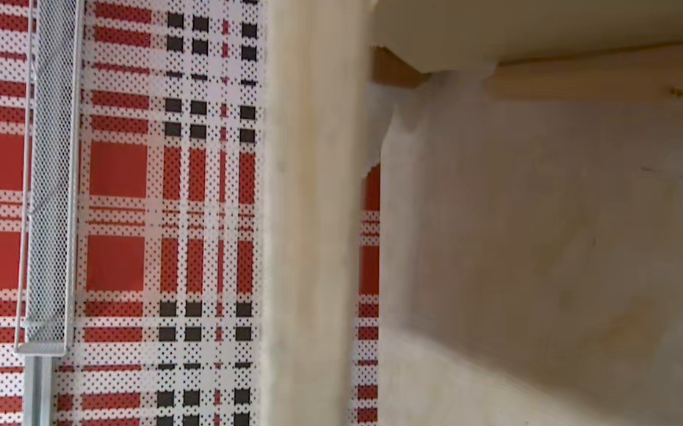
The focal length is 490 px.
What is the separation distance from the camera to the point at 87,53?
61.0 cm

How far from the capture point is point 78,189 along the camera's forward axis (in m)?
0.592

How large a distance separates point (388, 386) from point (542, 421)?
0.249 meters

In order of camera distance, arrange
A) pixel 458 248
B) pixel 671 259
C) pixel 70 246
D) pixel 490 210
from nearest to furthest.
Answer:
1. pixel 671 259
2. pixel 490 210
3. pixel 458 248
4. pixel 70 246

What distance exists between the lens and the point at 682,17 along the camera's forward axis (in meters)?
0.234

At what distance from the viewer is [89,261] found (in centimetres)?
58.6

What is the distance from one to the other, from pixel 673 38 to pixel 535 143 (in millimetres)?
151

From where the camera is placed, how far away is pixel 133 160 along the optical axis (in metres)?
0.620

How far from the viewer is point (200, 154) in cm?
65.4

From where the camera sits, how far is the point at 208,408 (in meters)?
0.624

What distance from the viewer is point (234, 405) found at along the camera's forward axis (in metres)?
0.637

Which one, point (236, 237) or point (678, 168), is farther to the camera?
point (236, 237)

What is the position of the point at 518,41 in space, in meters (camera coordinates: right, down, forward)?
(0.102, -0.093, 0.319)

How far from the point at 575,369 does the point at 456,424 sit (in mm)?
152

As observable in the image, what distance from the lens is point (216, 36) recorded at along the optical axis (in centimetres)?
67.9

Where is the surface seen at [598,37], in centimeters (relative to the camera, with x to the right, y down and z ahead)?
(12.6, -8.1, 27.7)

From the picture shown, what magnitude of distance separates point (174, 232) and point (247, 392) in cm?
22.5

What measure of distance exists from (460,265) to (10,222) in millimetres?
518

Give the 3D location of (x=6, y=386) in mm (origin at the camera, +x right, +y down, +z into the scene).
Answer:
(-404, 194, 532)

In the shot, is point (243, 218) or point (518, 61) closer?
point (518, 61)

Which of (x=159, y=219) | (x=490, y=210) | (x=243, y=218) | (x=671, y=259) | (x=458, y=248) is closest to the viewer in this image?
(x=671, y=259)

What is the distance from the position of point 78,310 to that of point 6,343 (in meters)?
0.089
